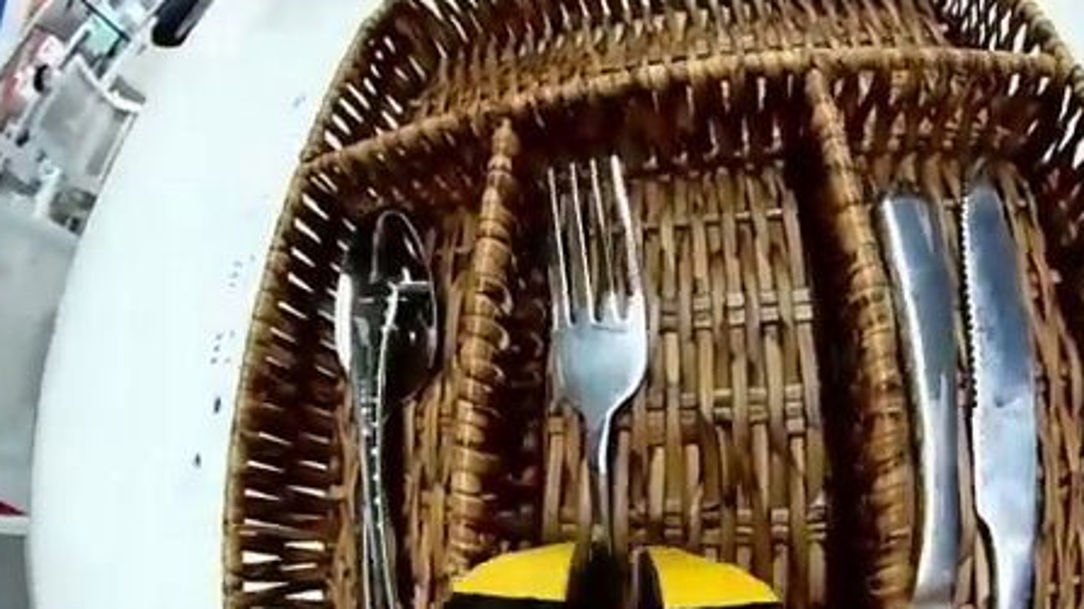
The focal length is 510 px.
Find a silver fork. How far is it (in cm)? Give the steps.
Position in the image: (597, 277)
Edges: (551, 356), (646, 354)
Span in the image = sqrt((646 - 551)^2 + (356 - 354)^2) = 95 px
True span ≈ 2.6 cm
Distance = focal length * true span / span in the image = 510 * 2.6 / 95 = 14.0 cm
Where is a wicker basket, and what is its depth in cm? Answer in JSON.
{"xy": [769, 81], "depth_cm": 11.8}
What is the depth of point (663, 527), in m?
0.122
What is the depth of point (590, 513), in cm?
12.7
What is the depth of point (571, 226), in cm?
14.7
